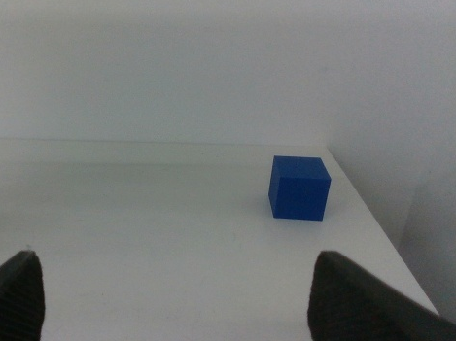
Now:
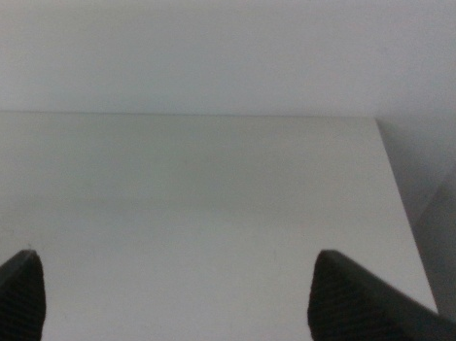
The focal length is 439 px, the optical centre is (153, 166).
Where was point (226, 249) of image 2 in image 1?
[178, 232]
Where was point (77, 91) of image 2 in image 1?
[31, 113]
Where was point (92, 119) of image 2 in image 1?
[44, 141]
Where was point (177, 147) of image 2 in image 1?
[130, 161]
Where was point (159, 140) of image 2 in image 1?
[112, 156]
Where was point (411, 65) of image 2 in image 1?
[348, 89]
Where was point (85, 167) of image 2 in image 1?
[30, 172]
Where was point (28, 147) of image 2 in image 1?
out of view
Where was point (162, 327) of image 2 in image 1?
[101, 295]
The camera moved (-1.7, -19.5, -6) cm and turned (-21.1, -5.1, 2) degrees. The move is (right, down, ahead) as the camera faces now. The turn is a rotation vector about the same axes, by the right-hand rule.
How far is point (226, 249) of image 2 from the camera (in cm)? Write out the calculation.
In image 1: (178, 232)
Lens distortion: small
Without the rotation = (178, 232) rotated by (21.1, 5.1, -2) degrees = (218, 66)
Disparity in y = 66 - 249 = -183 px
Pixels from centre = 66 - 166 = -100 px
Depth = (focal length × move down - pixels from centre × move ahead) / disparity = (439 × (-19.5) - (-100) × (-6)) / (-183) = (-8560.5 - 600) / (-183) = -9160.5 / (-183) = 50.1 cm
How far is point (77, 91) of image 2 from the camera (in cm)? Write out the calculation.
In image 1: (31, 113)
Lens distortion: small
Without the rotation = (31, 113) rotated by (21.1, 5.1, -2) degrees = (56, -60)
Disparity in y = -60 - 91 = -151 px
Pixels from centre = -60 - 166 = -226 px
Depth = (focal length × move down - pixels from centre × move ahead) / disparity = (439 × (-19.5) - (-226) × (-6)) / (-151) = (-8560.5 - 1356) / (-151) = -9916.5 / (-151) = 65.7 cm
